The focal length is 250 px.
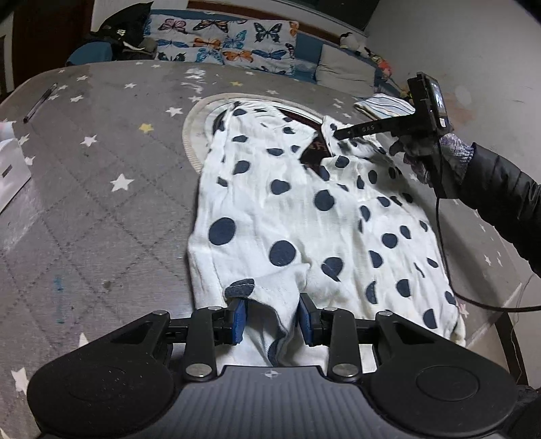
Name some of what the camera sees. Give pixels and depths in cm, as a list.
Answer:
- polka-dot garment [304,216]: 22.6 cm
- grey star-patterned tabletop [101,202]: 18.4 cm

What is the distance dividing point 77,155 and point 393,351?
0.31m

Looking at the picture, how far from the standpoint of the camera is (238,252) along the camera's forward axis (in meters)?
0.18

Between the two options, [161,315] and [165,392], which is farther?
[161,315]

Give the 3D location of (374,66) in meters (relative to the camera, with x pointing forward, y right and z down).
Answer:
(1.816, 0.945, -1.603)

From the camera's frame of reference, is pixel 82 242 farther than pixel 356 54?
No

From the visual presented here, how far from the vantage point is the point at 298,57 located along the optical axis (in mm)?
1642

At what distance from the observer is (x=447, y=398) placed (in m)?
0.04

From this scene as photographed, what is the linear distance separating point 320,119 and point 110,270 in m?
0.43

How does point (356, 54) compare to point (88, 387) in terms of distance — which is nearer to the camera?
point (88, 387)

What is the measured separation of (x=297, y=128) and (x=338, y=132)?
0.06 meters

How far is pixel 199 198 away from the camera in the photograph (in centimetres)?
21.5

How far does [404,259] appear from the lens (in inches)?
9.27

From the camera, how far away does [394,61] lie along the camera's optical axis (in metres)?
1.91

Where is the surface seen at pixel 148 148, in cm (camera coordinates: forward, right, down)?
(24.3, -13.9, -10.0)

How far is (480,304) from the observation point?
0.886ft

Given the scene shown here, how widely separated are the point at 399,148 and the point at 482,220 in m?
0.39

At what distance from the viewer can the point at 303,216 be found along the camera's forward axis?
0.23 m
